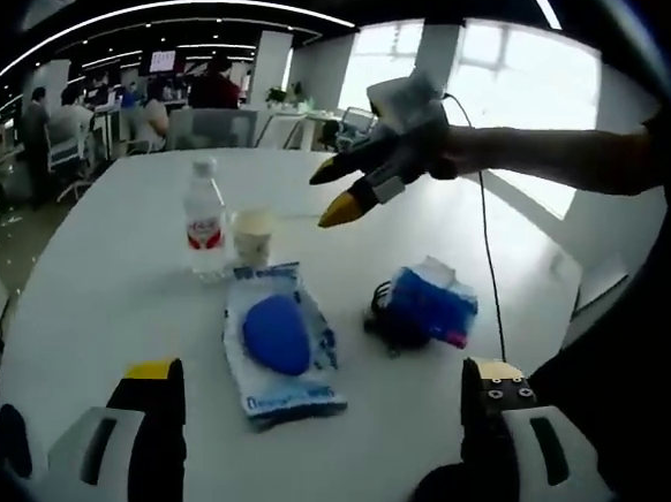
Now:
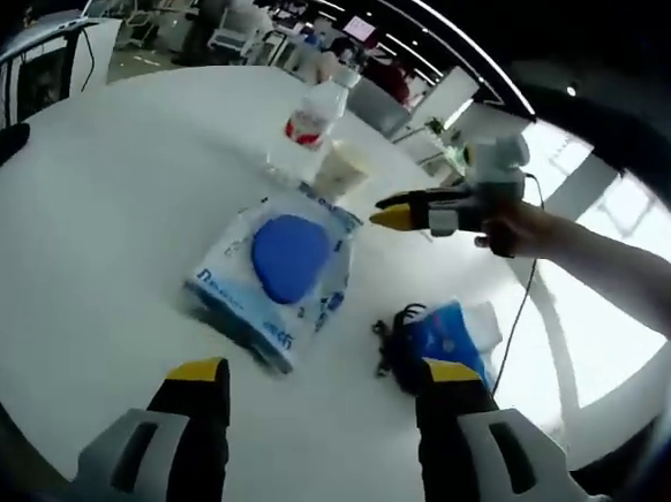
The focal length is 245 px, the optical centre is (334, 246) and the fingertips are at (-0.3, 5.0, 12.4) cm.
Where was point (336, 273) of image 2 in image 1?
[313, 318]
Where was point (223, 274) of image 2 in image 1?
[259, 390]
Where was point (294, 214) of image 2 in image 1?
[253, 304]
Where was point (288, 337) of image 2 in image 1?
[327, 388]
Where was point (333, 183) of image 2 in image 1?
[257, 253]
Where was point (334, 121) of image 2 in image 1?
[222, 211]
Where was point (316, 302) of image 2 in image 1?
[318, 350]
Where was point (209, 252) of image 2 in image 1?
[239, 384]
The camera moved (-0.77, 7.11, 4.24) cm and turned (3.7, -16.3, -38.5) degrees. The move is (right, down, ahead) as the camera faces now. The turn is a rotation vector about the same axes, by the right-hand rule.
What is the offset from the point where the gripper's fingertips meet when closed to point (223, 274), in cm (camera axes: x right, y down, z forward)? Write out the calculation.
In image 1: (259, 390)
Lens distortion: too large to triangulate
Depth: about 17.3 cm
Right of the camera: about -8.5 cm
Down from the camera: about 2.2 cm
Offset = (right, down, depth) - fingertips = (-8.5, 2.2, 17.3) - (-0.3, 5.0, 12.4) = (-8.2, -2.8, 4.9) cm
If I closed now, would that point be between the fingertips? no
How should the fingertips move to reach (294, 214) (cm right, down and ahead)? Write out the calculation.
In image 1: (253, 304)
Lens distortion: small
Without the rotation = (253, 304) rotated by (-3.7, 16.3, 38.5) degrees = (298, 277)
Shift in y = 277 - 214 = 63 px
Pixels from centre = 277 - 246 = 31 px
Depth = (focal length * move down - pixels from centre * move ahead) / shift = (245 * 7.11 - 31 * 4.24) / 63 = (1741.95 - 131.44) / 63 = 1610.51 / 63 = 25.6 cm
Right of the camera = (x - centre x) * depth / focal length = (294 - 334) * 25.6 / 245 = -4.2 cm
Down from the camera = (y - centre y) * depth / focal length = (214 - 246) * 25.6 / 245 = -3.3 cm
Offset = (right, down, depth) - fingertips = (-4.2, -3.3, 25.6) - (-0.3, 5.0, 12.4) = (-3.9, -8.3, 13.2) cm
If I closed now, would that point be between the fingertips? no
